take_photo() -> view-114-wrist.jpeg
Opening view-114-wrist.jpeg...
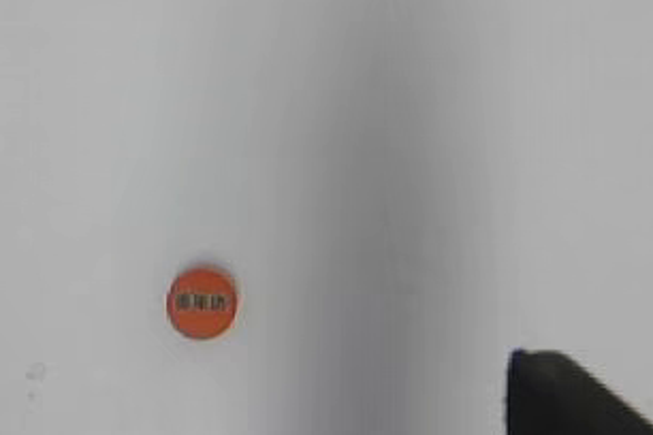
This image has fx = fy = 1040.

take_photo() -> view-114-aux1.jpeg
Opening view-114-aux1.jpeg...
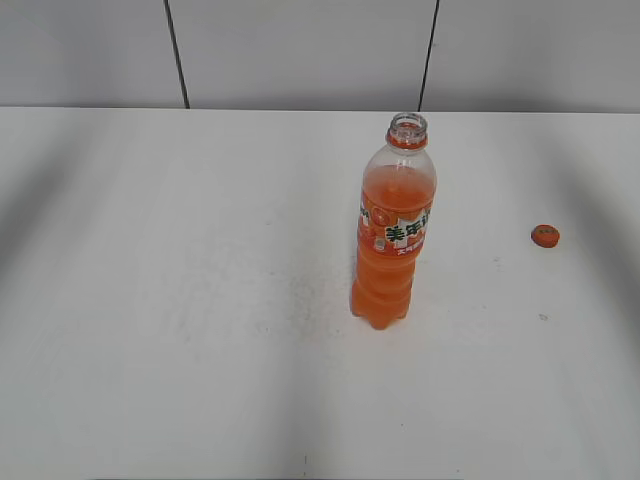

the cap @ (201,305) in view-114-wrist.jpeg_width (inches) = 1
